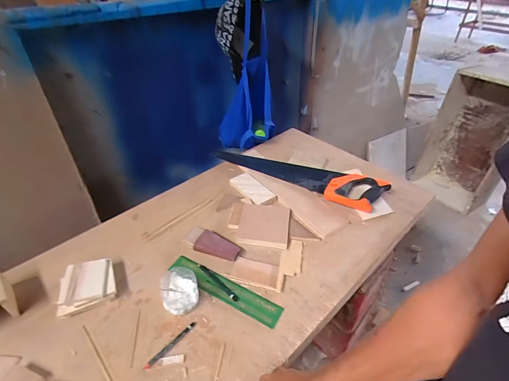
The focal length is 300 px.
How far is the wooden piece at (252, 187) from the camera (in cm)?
84.1
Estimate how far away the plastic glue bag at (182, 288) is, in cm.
58.9
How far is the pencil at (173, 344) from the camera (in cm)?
52.7
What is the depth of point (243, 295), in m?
0.613
